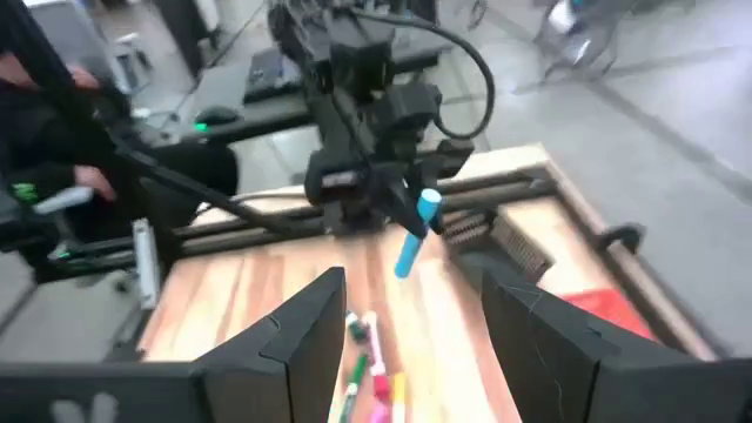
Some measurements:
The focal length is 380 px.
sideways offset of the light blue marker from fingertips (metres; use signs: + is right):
+0.038
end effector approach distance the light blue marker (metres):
0.241
